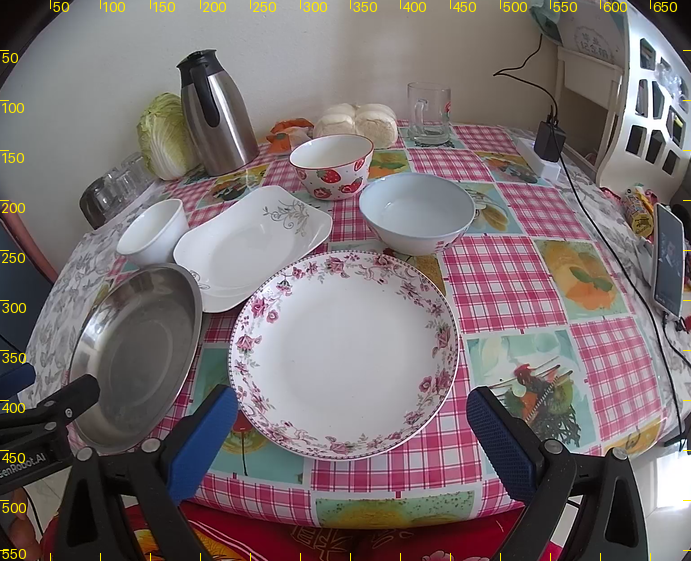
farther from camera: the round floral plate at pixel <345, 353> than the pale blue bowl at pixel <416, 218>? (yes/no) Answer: no
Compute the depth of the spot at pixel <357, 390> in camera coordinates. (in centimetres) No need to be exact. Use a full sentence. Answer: The range from the camera to the spot at pixel <357, 390> is 20 centimeters.
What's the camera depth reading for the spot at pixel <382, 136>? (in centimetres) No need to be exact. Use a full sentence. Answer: The spot at pixel <382, 136> appears at a camera distance of 44 centimeters.
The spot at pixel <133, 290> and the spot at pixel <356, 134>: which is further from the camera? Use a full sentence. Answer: Of the spot at pixel <133, 290> and the spot at pixel <356, 134>, the camera is farther from the spot at pixel <356, 134>.
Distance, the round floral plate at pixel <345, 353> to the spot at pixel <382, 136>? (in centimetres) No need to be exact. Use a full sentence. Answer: The vector from the round floral plate at pixel <345, 353> to the spot at pixel <382, 136> has a length of 39 centimeters.
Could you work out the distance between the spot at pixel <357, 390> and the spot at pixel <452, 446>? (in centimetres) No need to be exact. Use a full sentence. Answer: The distance of the spot at pixel <357, 390> from the spot at pixel <452, 446> is about 8 centimeters.
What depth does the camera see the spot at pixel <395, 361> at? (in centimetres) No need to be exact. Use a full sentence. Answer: Measured from the camera, the spot at pixel <395, 361> is 21 centimeters away.
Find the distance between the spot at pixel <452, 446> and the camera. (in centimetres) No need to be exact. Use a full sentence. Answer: Along the camera's viewing axis, the spot at pixel <452, 446> is 16 centimeters out.
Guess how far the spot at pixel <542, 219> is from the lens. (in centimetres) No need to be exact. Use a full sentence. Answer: Relative to the camera, the spot at pixel <542, 219> sits at a depth of 30 centimeters.
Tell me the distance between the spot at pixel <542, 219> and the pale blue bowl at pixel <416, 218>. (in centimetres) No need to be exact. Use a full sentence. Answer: Measured in 3D, the distance from the spot at pixel <542, 219> to the pale blue bowl at pixel <416, 218> is 20 centimeters.
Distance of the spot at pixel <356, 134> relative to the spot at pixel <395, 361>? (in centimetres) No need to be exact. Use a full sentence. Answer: distance from the spot at pixel <395, 361> to the spot at pixel <356, 134> is roughly 39 centimeters
